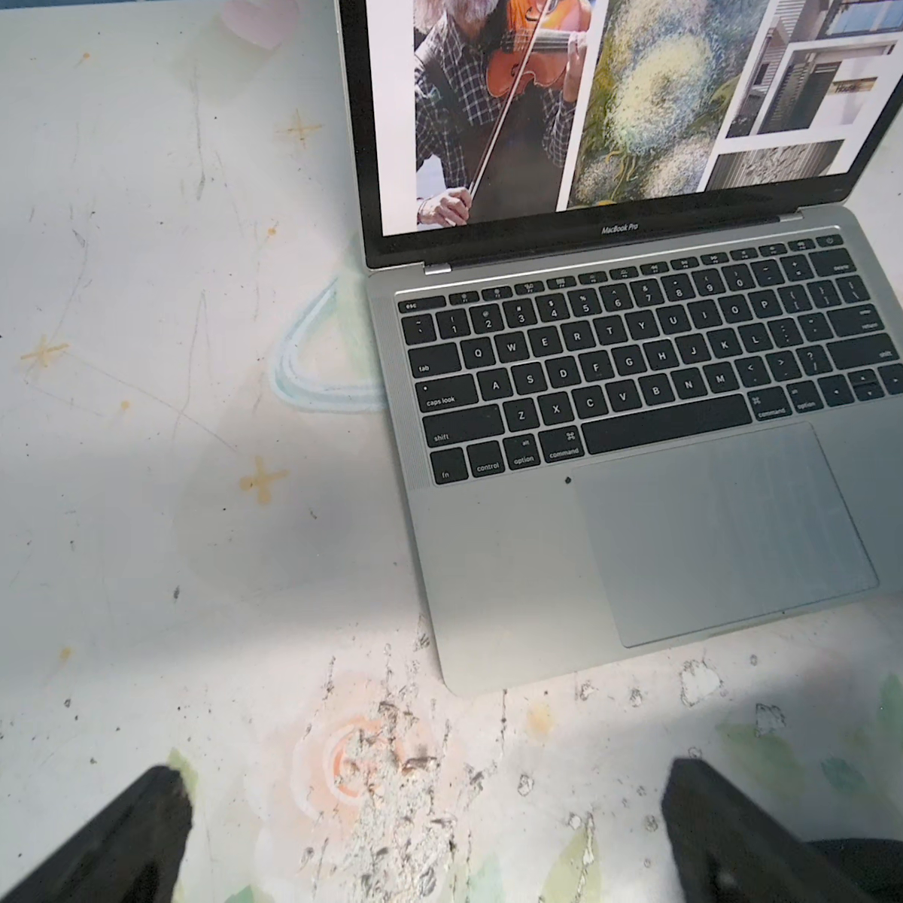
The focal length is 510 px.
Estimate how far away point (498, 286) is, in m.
0.287
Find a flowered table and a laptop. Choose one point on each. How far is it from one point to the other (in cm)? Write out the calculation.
Flowered table: at (32, 392), depth ~ 26.2 cm
Laptop: at (501, 578), depth ~ 24.4 cm
Gap across the image ~ 25.5 cm
Depth gap = 26.2 - 24.4 = 1.8 cm
Straight-line distance = sqrt(gap across the image**2 + depth gap**2) = sqrt(25.5**2 + 1.8**2) = 25.6 cm
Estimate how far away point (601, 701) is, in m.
0.237
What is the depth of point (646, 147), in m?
0.258
